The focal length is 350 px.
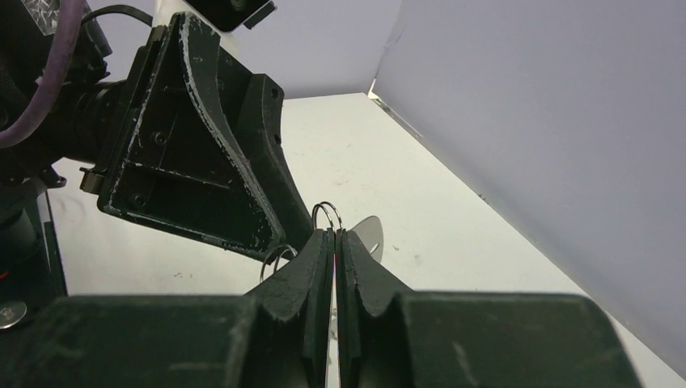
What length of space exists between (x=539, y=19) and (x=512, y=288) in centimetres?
46.8

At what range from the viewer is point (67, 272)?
397mm

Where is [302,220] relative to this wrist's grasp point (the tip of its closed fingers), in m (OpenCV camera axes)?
(-0.015, -0.006, 0.015)

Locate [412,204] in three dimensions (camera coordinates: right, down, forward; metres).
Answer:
(0.136, 0.022, 0.662)

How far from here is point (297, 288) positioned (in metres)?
0.082

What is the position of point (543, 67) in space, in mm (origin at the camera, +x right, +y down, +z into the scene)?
(365, -227, 626)

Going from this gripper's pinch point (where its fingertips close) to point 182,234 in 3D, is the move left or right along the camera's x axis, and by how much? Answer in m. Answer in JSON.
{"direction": "left", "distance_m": 0.066}

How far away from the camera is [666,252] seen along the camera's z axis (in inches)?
21.67

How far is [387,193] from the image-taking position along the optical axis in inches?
26.21

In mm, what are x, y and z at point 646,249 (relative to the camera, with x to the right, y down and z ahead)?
(504, 92, 570)

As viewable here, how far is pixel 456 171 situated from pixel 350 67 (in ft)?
1.210

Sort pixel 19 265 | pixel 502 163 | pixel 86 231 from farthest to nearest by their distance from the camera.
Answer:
pixel 502 163
pixel 86 231
pixel 19 265

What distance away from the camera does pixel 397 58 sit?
891 millimetres

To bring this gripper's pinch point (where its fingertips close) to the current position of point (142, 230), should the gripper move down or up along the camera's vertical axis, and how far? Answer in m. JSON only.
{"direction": "down", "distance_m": 0.032}

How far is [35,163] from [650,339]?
0.858 m

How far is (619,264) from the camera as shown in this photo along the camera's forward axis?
1.991 feet

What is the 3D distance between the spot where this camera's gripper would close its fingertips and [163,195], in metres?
0.081

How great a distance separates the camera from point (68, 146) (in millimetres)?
216

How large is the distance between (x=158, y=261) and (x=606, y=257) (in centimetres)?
72.9

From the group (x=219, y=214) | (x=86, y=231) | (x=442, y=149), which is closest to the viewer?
(x=219, y=214)

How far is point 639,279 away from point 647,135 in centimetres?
24.5

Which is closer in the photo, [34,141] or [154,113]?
[154,113]

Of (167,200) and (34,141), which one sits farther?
(34,141)

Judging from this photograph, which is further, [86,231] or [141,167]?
[86,231]

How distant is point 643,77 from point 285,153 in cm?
58.5

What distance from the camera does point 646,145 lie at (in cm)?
53.6

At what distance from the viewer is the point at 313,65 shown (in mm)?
817
